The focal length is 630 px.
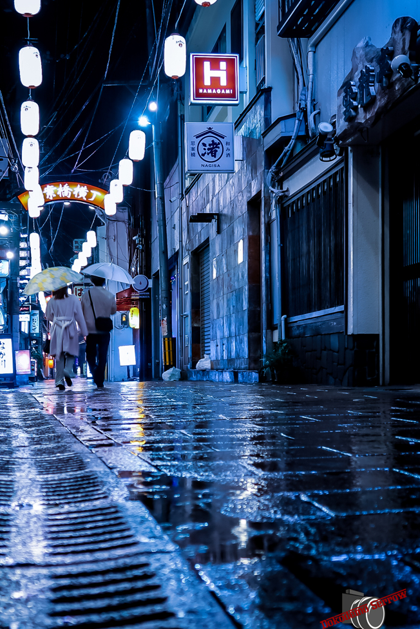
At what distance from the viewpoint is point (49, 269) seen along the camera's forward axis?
12845 mm

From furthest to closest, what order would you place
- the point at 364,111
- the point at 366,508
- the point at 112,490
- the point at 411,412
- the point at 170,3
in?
the point at 170,3 > the point at 364,111 > the point at 411,412 > the point at 112,490 > the point at 366,508

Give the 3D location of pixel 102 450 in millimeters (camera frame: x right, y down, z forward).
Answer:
(-585, 737, 3410)

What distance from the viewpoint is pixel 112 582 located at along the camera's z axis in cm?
133

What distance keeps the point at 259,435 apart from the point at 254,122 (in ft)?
38.9

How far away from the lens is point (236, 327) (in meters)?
16.1

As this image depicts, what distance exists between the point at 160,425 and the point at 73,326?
712 cm

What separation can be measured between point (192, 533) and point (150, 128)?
2848 cm

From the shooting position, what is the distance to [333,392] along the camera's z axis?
27.5 feet

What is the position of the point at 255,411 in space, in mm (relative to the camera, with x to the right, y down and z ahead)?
(417, 893, 5777)

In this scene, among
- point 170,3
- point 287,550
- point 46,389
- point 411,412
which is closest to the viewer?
point 287,550

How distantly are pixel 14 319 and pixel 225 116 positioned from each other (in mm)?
11805

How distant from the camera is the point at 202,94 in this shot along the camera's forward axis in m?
14.2

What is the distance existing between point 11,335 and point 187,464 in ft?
57.4

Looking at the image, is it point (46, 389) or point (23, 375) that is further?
point (23, 375)

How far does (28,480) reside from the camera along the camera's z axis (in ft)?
8.90

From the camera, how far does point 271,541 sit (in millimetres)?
1616

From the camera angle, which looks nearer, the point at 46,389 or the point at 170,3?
the point at 46,389

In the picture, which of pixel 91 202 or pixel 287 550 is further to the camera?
pixel 91 202

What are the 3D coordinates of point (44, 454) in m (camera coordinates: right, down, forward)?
(-0.91, 0.77, 3.47)

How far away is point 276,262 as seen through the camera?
538 inches

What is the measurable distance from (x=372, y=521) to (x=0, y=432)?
354 cm

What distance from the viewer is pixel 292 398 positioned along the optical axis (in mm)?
7369
